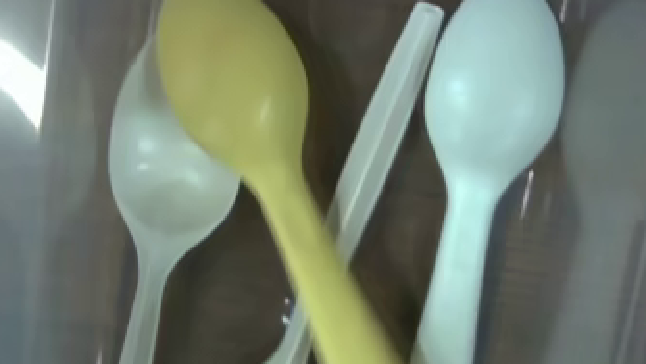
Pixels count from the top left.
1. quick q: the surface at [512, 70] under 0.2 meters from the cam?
Yes.
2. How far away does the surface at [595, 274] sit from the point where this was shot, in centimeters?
Close to 16.9 centimeters.
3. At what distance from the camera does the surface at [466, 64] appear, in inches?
Approximately 6.2 inches.
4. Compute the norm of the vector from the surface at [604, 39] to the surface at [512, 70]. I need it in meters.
Best guess: 0.030 meters.
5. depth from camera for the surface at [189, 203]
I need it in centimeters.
About 16.2 centimeters.
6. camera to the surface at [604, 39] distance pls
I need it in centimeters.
Roughly 16.4 centimeters from the viewpoint.
